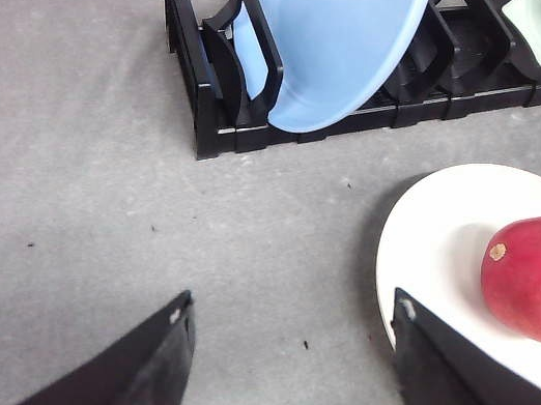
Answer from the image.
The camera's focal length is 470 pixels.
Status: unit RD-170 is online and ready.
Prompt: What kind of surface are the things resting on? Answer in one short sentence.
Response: They are on a flat grey surface with a few dark specks.

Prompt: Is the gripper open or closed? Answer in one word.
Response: Open

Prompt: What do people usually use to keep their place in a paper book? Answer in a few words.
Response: A bookmark

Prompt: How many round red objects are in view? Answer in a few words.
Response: Just one

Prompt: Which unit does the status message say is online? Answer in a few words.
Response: RD-170

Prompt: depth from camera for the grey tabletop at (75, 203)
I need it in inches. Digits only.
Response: 13

